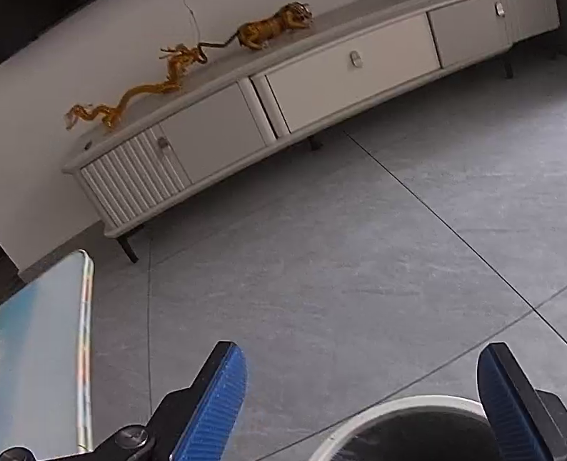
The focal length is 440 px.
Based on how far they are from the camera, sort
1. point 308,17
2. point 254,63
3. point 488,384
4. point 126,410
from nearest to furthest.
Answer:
point 488,384 < point 126,410 < point 254,63 < point 308,17

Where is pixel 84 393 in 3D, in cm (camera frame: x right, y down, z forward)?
(-17.2, 13.2, 32.4)

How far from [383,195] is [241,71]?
549mm

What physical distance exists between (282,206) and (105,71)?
0.79 metres

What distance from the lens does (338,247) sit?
1071 millimetres

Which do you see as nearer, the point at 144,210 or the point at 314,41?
the point at 314,41

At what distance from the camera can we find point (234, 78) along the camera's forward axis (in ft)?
4.04

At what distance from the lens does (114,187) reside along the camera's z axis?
129.9cm

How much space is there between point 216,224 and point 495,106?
39.36 inches

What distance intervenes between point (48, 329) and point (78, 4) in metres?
1.22

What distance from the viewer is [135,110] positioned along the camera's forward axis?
132.5 cm

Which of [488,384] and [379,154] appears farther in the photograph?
[379,154]

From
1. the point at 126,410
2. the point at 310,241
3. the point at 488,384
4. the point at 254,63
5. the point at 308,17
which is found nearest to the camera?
the point at 488,384

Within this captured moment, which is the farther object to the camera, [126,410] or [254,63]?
[254,63]

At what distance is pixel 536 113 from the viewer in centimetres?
118.4

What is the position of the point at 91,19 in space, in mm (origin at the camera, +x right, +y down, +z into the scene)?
(-680, -699, 1267)

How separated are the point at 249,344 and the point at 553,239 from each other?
69.7 cm

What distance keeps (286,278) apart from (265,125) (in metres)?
0.52

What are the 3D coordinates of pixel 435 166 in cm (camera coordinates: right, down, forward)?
(42.3, -18.0, 116.9)

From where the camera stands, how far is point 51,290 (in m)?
0.48

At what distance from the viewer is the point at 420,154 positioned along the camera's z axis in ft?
4.11

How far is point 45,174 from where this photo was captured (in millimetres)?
1495

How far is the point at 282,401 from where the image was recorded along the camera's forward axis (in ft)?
2.60
